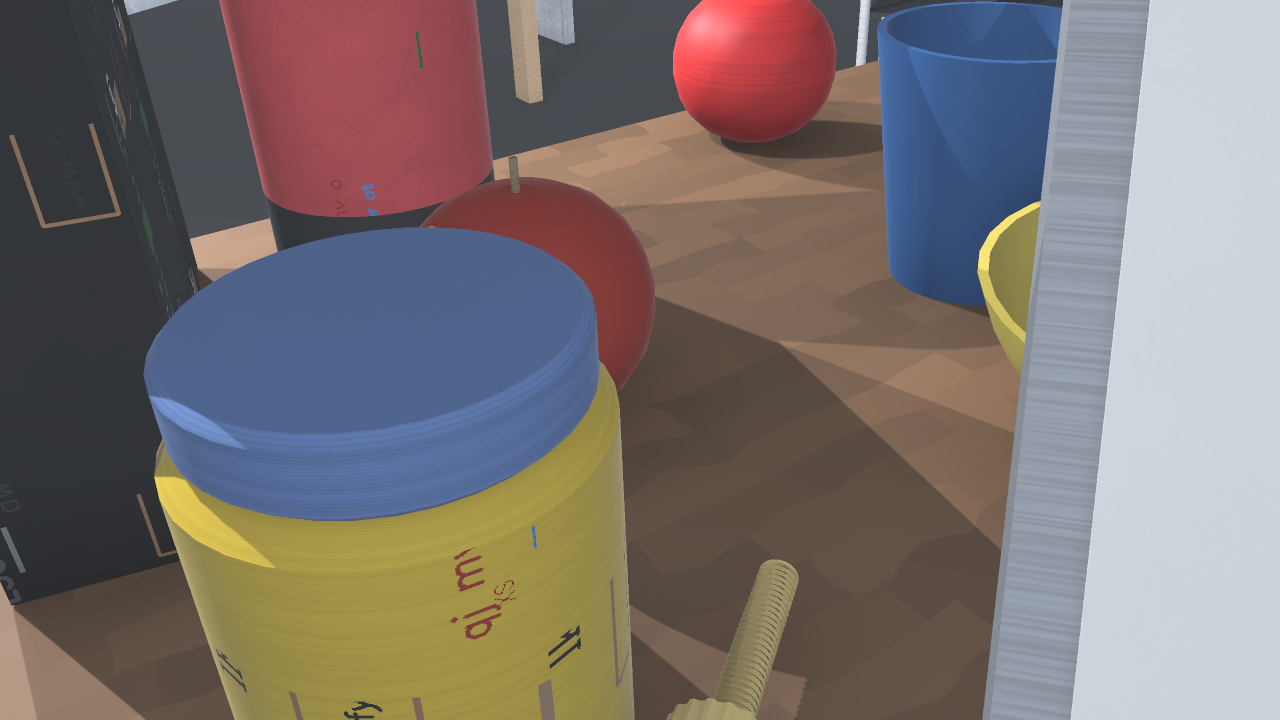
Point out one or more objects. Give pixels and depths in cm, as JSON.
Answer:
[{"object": "cup", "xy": [961, 133], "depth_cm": 34.9}, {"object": "jar", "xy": [399, 482], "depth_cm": 14.3}]

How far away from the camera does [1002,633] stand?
0.419 ft

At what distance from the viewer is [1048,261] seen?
129 millimetres

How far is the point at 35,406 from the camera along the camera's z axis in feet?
0.81

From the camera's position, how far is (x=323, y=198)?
0.37 meters

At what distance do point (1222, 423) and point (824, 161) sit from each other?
16.05 inches

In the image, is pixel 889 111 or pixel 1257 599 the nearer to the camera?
pixel 1257 599

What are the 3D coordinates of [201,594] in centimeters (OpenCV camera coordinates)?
(-6.8, 3.6, 16.3)

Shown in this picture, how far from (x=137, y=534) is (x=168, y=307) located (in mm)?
59

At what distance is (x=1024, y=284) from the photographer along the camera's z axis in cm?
33.3

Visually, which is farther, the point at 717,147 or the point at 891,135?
the point at 717,147

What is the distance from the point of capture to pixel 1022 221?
0.33 meters

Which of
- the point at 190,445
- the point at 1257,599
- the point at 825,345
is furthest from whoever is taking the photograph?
the point at 825,345

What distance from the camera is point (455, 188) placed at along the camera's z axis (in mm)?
386

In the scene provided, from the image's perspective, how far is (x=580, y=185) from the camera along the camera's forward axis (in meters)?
0.50

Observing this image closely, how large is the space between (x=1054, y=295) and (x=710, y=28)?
1.313 ft

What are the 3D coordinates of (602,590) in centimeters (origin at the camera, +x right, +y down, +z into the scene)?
(-0.6, 3.9, 17.8)

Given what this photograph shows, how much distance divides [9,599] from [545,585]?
18.1cm
